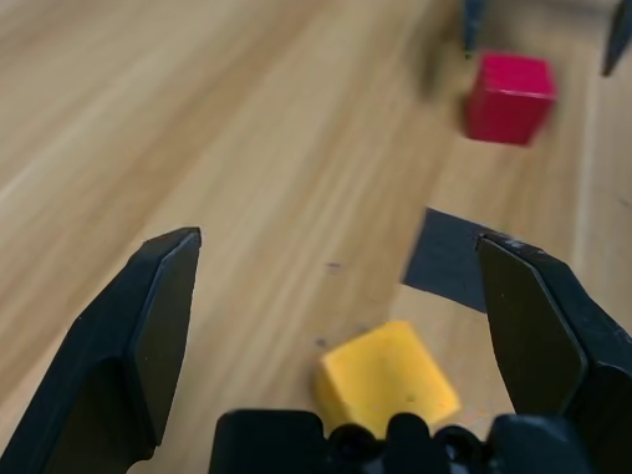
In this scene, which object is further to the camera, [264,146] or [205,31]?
[205,31]

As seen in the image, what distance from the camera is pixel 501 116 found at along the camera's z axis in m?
0.304

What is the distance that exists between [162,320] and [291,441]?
40mm

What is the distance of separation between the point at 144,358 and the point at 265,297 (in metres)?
0.165

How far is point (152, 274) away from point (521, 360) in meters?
0.075

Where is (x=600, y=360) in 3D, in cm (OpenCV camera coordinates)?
(4.4, 1.9, 7.7)

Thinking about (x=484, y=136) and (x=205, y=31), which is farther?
(x=205, y=31)

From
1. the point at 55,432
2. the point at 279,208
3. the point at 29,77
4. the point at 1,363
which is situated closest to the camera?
the point at 55,432

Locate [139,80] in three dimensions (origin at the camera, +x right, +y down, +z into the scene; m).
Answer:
(-0.128, -0.114, 0.351)

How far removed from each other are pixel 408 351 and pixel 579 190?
179 millimetres

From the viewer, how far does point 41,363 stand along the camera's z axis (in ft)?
0.719

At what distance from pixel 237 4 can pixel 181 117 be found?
0.524ft

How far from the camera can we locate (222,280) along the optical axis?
251 mm

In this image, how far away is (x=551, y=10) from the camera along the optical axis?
0.437 m

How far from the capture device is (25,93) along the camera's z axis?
1.107 feet

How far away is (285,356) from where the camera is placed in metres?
0.227

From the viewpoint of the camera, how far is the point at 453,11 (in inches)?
16.84

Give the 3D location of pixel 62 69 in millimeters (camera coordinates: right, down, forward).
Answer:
(-188, -125, 357)

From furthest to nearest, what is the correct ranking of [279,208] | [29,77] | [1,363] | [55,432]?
[29,77], [279,208], [1,363], [55,432]

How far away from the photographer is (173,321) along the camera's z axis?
0.323 ft

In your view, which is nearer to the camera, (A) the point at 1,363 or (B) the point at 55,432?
(B) the point at 55,432

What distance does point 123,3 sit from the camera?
16.56 inches

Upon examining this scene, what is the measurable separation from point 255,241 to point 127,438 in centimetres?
18.6
